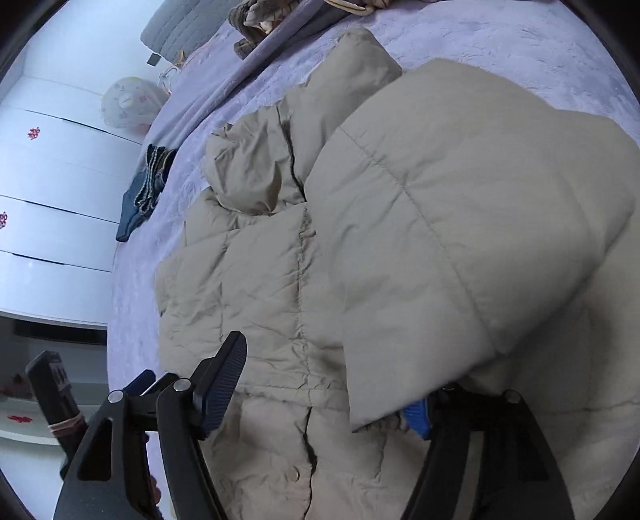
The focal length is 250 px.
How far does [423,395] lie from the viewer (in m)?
0.075

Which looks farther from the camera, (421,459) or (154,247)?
(154,247)

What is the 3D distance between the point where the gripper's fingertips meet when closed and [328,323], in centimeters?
2.3

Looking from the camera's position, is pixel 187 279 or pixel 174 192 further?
pixel 174 192

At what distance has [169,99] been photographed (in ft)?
2.613

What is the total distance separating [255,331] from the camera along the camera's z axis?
186 mm

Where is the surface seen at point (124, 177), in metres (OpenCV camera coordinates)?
(-1.571, -0.787, 1.475)

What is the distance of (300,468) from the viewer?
0.148 m

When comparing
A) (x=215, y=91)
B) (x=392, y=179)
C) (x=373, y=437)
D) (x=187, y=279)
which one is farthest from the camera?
(x=215, y=91)

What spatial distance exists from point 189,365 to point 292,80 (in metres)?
0.408

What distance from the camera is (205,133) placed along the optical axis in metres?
0.422

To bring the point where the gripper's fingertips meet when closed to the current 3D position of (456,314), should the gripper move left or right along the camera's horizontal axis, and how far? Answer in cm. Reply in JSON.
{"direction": "right", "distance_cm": 4.5}

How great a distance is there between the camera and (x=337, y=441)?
139 mm

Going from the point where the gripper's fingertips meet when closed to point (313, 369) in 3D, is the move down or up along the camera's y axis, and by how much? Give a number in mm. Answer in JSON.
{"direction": "down", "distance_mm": 27}

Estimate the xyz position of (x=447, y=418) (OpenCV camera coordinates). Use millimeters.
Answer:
(44, 49, 63)

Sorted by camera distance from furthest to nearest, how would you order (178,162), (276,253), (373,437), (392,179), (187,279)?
(178,162) → (187,279) → (276,253) → (373,437) → (392,179)

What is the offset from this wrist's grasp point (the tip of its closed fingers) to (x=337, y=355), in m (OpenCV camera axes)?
(0.013, 0.015, 0.018)

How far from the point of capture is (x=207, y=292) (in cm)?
23.2

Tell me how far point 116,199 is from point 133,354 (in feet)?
5.445

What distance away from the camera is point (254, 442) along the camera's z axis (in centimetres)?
18.1

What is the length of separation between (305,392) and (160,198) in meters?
0.587

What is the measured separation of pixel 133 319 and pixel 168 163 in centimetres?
42.8

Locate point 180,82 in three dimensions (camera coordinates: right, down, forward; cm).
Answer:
(-69.7, -99.6, 85.0)

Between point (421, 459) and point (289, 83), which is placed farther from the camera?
point (289, 83)

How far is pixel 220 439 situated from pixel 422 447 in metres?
0.208

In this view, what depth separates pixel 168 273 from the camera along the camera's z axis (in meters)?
0.291

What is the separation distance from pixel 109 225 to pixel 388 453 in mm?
2089
